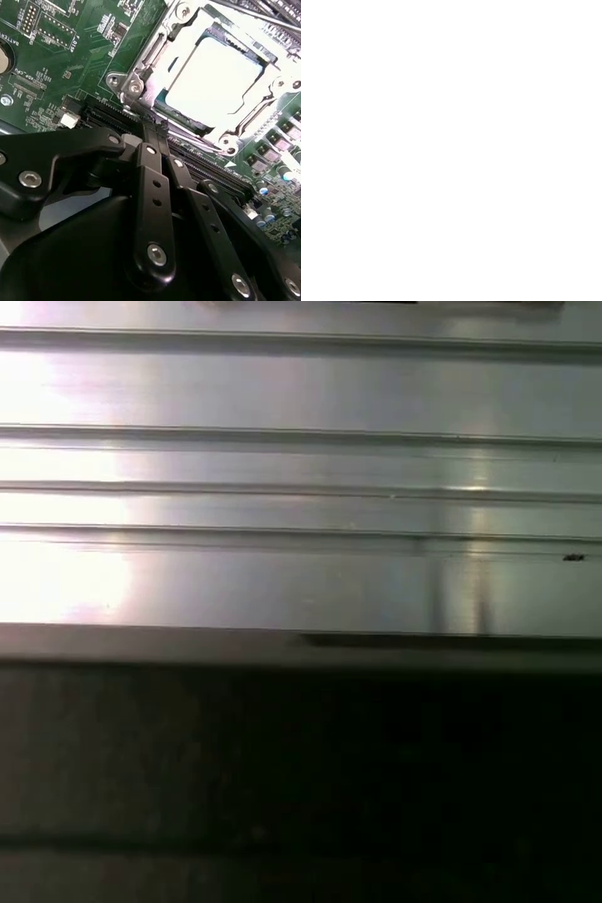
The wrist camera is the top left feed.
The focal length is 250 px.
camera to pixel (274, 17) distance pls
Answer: 13.2 centimeters
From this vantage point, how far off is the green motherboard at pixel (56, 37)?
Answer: 13.2 centimeters
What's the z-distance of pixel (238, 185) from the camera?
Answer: 19.2 centimeters
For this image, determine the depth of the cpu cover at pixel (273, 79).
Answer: 14.5 centimeters
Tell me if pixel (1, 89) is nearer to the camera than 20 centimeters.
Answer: Yes
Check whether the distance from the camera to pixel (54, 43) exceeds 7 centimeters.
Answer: Yes
